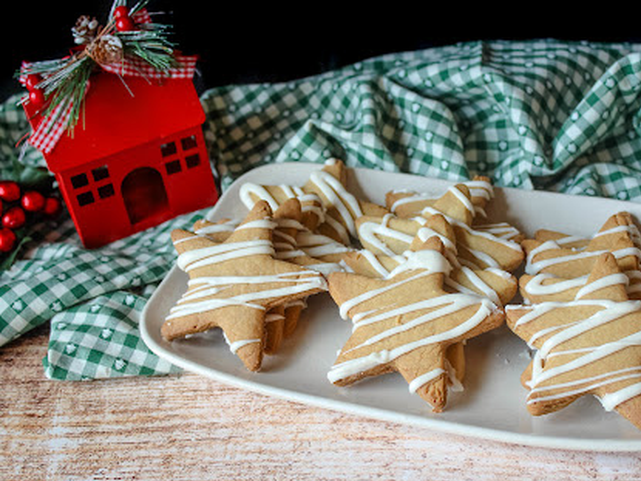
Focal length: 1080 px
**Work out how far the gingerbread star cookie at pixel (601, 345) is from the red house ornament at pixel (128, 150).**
30.4 cm

